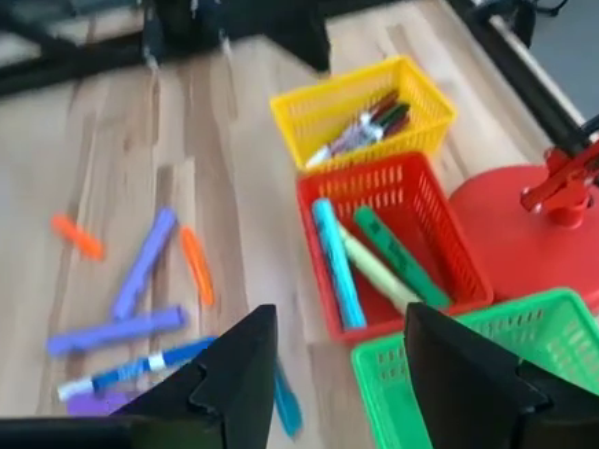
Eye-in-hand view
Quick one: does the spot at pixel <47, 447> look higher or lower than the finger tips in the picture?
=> lower
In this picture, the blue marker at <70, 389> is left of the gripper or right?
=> left
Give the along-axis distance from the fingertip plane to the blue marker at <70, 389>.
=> 19.3 cm
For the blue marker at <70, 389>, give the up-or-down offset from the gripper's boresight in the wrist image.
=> down by 17.8 cm
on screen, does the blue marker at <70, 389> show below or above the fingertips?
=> below
